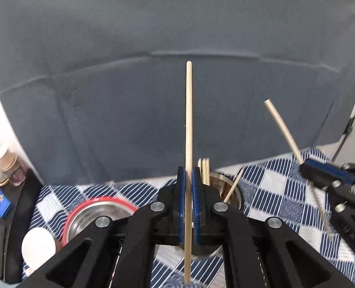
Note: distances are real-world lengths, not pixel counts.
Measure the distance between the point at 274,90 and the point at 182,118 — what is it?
0.218m

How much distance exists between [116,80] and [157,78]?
0.074 meters

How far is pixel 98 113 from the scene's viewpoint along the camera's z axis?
0.313 m

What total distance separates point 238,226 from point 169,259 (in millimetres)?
312

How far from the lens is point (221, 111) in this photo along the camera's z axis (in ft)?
1.163

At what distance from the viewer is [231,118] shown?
1.223ft

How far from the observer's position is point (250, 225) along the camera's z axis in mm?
67

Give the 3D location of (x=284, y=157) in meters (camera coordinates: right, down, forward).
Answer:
(0.349, 0.052, 0.501)

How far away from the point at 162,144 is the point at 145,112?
0.088 metres

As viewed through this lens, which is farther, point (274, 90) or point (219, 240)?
point (274, 90)

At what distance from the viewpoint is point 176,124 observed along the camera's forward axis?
35.8cm

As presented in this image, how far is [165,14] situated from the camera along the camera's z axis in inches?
8.62

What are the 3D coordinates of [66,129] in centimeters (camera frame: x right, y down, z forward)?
(-24.1, -2.6, 32.3)

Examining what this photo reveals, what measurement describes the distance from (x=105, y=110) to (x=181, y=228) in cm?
29.4

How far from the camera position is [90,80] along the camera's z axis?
26.7 cm

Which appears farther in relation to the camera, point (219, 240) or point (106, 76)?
point (106, 76)

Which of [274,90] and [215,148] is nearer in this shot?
[274,90]

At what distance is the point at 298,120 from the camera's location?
41.7cm

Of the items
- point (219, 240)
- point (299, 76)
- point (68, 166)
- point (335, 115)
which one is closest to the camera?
point (219, 240)

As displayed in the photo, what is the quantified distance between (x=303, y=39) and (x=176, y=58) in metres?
0.297

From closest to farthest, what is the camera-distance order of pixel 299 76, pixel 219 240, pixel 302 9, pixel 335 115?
pixel 219 240 → pixel 302 9 → pixel 299 76 → pixel 335 115

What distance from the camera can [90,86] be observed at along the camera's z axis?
0.274 m

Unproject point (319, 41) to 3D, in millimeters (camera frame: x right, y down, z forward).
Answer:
(345, -243, 264)
